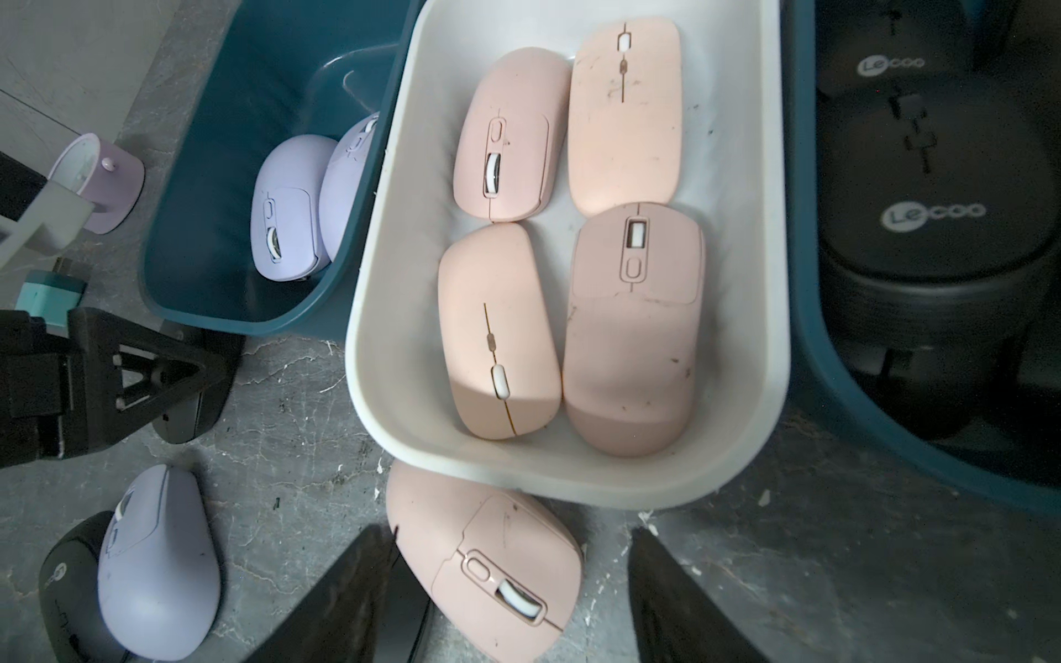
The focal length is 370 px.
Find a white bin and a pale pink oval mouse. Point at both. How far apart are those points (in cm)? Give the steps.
White bin: pixel (731, 339), depth ≈ 13.7 cm
Pale pink oval mouse: pixel (635, 300), depth ≈ 15.4 cm
Difference across the image ≈ 3.3 cm
Depth difference = 15.4 − 13.7 = 1.7 cm
Straight-line distance = √(difference across the image² + depth difference²) = √(3.3² + 1.7²) = 3.7 cm
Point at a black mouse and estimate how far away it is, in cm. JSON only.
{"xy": [75, 638], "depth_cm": 22.8}
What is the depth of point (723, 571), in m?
0.15
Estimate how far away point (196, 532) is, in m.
0.23
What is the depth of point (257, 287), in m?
0.27
